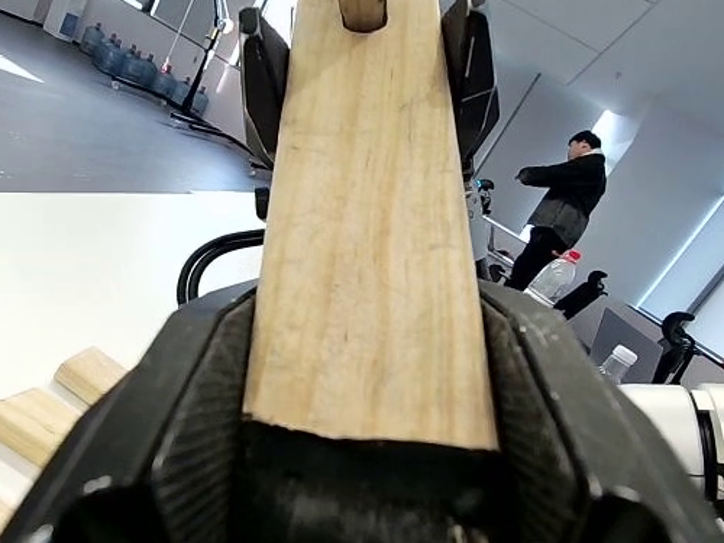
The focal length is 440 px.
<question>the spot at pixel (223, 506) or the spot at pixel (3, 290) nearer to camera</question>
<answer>The spot at pixel (223, 506)</answer>
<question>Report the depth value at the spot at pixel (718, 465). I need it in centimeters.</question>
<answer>23.4 centimetres</answer>
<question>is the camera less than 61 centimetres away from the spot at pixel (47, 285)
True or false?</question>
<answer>True</answer>
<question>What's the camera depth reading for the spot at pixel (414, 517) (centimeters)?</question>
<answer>6.5 centimetres</answer>
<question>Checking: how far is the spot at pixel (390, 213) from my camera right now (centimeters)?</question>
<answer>9.0 centimetres</answer>
